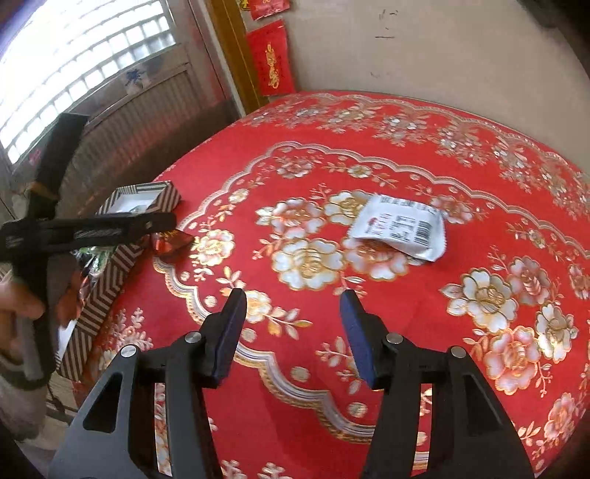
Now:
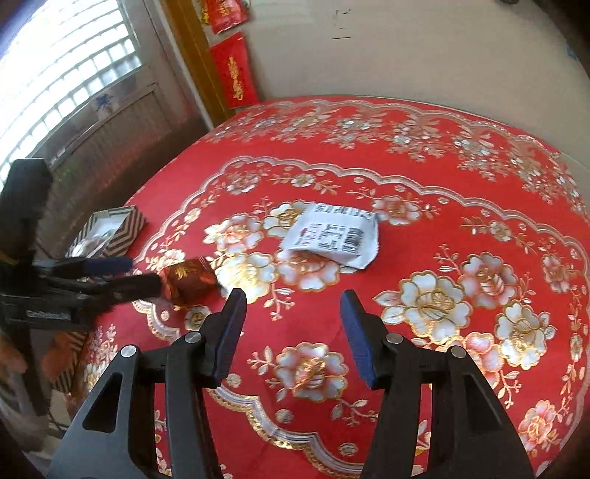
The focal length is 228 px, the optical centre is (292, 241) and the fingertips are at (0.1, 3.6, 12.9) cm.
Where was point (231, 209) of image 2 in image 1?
[284, 192]
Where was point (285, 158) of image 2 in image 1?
[337, 148]
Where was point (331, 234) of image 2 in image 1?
[402, 226]
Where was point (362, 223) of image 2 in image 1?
[430, 218]
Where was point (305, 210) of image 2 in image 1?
[368, 200]
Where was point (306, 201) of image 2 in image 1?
[367, 192]
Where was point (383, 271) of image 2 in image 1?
[447, 265]
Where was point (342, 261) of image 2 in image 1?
[411, 253]
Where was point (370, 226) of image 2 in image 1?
[436, 221]
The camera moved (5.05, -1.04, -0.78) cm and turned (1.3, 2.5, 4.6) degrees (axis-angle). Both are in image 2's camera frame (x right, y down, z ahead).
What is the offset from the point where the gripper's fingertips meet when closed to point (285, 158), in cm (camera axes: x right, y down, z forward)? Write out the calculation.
Same point in image 1: (337, 148)
Lens distortion: too large to triangulate
Depth by eye ≈ 31.6 cm
Right of the camera ≈ -0.9 cm
Down from the camera ≈ -12.0 cm
Offset = (right, down, depth) - fingertips = (-0.9, -12.0, 31.6) - (0.1, 3.6, 12.9) = (-1.0, -15.6, 18.7) cm
Between the fingers? no
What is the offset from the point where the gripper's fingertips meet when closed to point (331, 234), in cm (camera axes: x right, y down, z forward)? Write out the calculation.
Same point in image 1: (402, 226)
Lens distortion: too large to triangulate
Depth by eye ≈ 18.4 cm
Right of the camera = (x - centre x) · depth / focal length = (331 - 292) · 18.4 / 228 = 3.1 cm
Down from the camera = (y - centre y) · depth / focal length = (234 - 241) · 18.4 / 228 = -0.6 cm
Offset = (right, down, depth) - fingertips = (3.1, -0.6, 18.4) - (0.1, 3.6, 12.9) = (3.0, -4.2, 5.5) cm
Between the fingers? no
